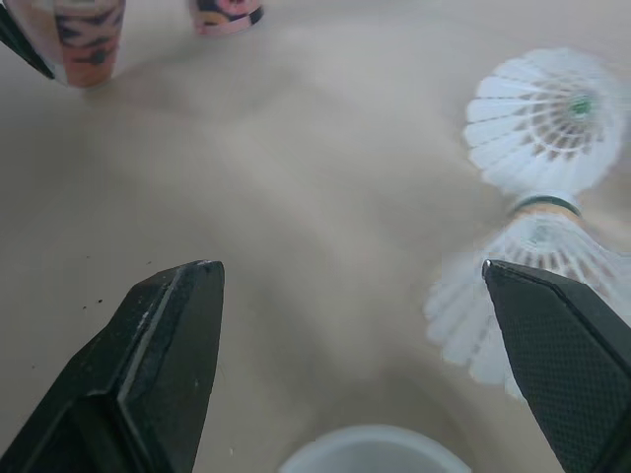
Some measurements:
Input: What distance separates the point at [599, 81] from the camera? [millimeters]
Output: 167 millimeters
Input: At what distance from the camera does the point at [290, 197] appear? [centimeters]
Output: 18.4 centimeters
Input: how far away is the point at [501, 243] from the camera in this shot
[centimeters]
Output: 15.3 centimeters
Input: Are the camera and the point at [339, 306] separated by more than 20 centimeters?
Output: Nope
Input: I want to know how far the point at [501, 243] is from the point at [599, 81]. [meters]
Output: 0.088 meters
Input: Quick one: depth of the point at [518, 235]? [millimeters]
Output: 154 millimeters
